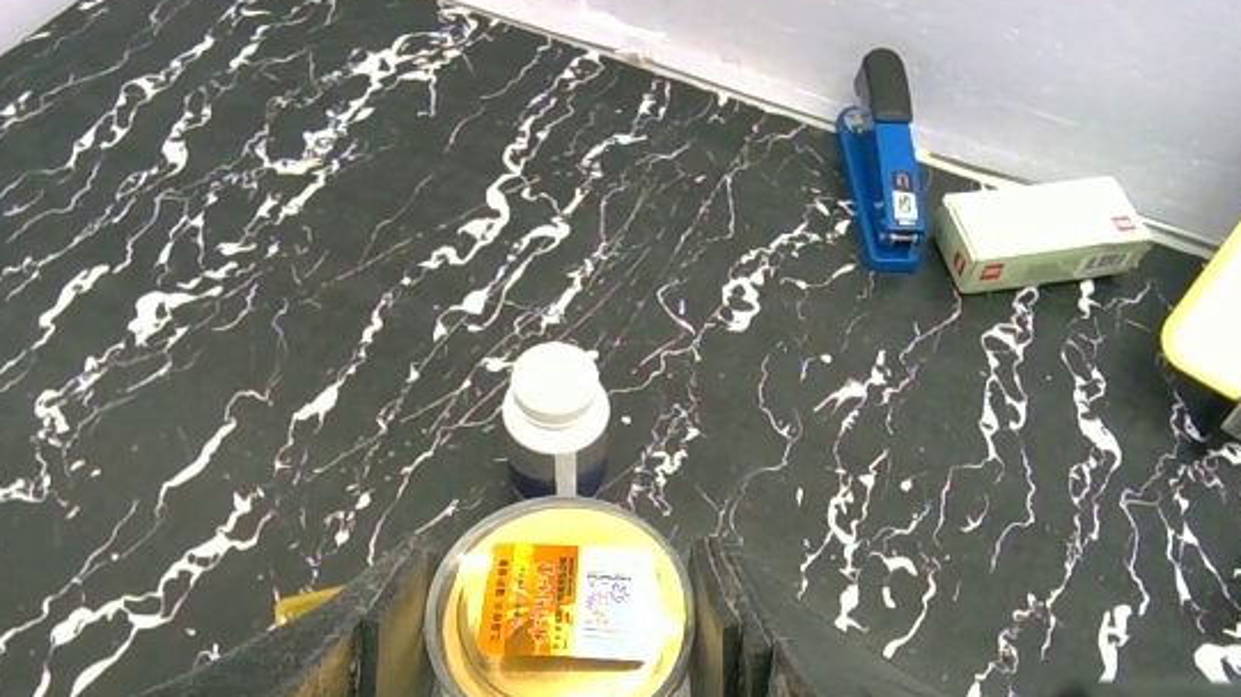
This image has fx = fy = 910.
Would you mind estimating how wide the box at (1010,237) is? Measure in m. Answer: 0.059 meters
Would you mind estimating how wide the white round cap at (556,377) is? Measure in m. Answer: 0.038 meters
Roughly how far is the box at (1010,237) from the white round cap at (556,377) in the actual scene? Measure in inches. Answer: 12.2 inches
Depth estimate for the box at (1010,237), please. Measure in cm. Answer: 53.7 centimeters
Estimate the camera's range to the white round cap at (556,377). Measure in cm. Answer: 40.5 centimeters
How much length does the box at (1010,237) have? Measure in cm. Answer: 11.9 centimeters
